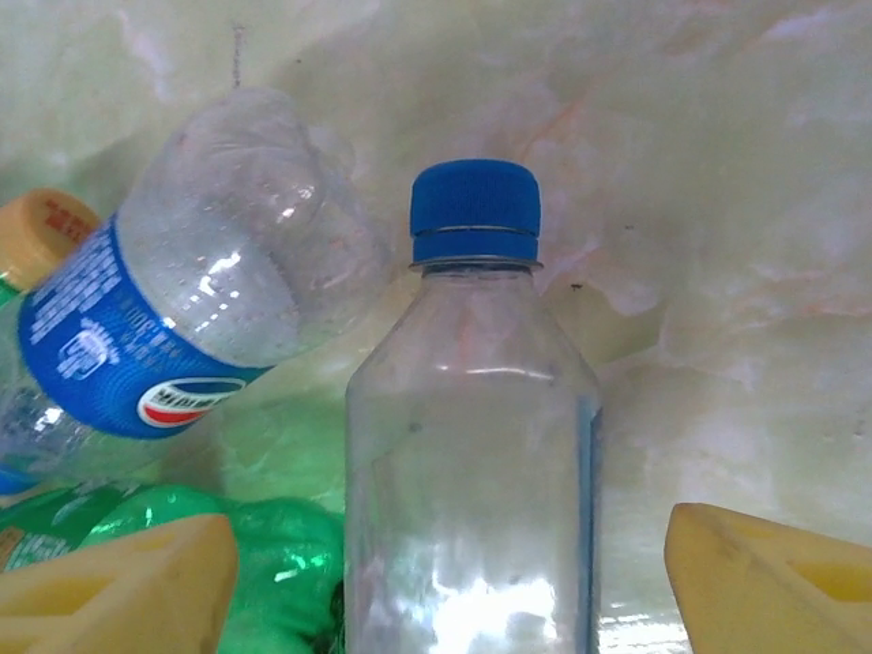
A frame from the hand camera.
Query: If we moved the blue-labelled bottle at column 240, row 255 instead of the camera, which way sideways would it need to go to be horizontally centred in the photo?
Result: Right.
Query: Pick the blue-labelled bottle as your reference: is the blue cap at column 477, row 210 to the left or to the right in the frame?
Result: Right.
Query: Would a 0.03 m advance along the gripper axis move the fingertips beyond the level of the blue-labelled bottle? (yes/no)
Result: No.
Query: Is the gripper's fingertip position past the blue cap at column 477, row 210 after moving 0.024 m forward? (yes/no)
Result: No.
